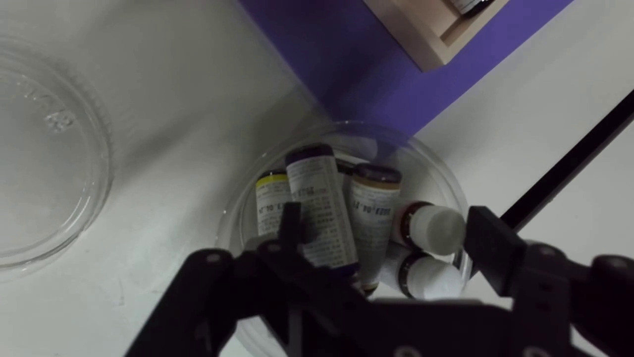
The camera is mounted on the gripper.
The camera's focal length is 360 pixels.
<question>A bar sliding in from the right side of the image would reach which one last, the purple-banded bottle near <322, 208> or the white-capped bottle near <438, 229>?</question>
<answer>the purple-banded bottle</answer>
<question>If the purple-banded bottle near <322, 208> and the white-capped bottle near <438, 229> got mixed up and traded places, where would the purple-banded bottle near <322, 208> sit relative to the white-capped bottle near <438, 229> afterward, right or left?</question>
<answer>right</answer>
